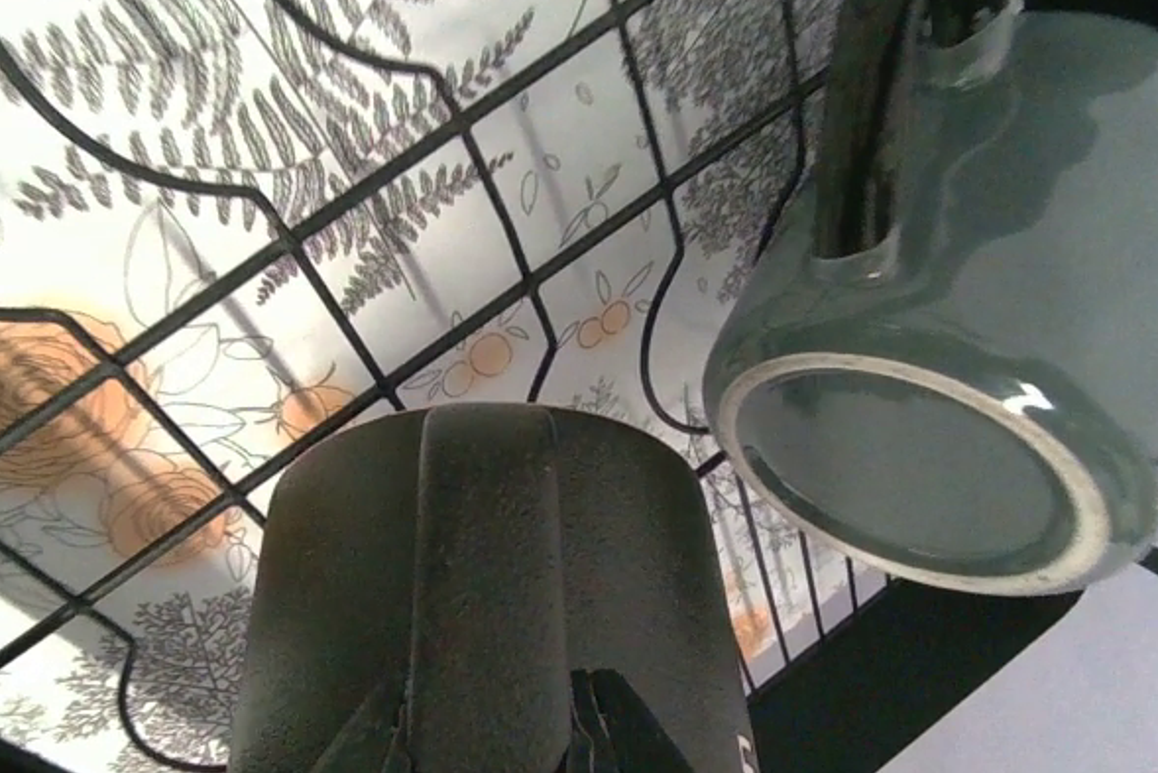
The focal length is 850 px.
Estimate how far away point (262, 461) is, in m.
0.19
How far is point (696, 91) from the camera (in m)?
0.20
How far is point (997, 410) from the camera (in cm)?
13.3
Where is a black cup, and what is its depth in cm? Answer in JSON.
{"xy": [476, 569], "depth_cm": 8.6}
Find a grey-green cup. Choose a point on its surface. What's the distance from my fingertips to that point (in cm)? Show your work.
Where the fingertips would meet: pixel (504, 719), depth ≈ 9.5 cm
Grey-green cup: pixel (1007, 315), depth ≈ 13.2 cm
Ahead = object depth - fingertip depth = 13.2 - 9.5 = 3.7 cm
Right of the fingertips ≈ 8.0 cm
Down from the fingertips ≈ -5.0 cm
Distance = √(ahead² + right² + down²) = √(3.7² + 8.0² + (-5.0)²) = 10.1 cm
